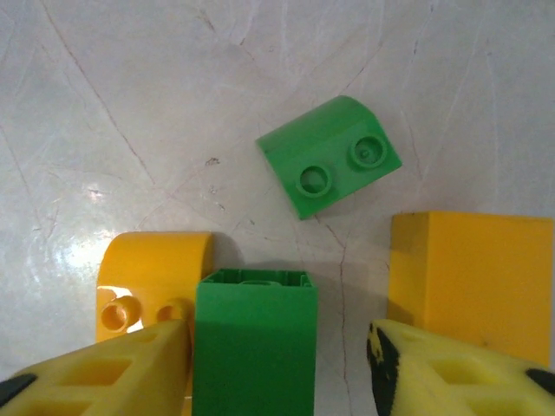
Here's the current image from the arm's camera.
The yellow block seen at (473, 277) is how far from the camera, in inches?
The yellow block seen at (473, 277) appears at a camera distance of 3.4 in.

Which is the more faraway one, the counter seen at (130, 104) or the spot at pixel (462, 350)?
Seen from the camera, of the counter seen at (130, 104) and the spot at pixel (462, 350) the further one is the counter seen at (130, 104).

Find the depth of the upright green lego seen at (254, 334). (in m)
From the viewpoint of this photo, the upright green lego seen at (254, 334) is 0.086 m away.

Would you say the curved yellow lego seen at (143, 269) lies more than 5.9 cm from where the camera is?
Yes.

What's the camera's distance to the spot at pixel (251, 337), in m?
The estimated depth of the spot at pixel (251, 337) from the camera is 0.086 m.

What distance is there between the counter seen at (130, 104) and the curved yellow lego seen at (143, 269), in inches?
From the counter seen at (130, 104) to the curved yellow lego seen at (143, 269) it is 2.4 in.

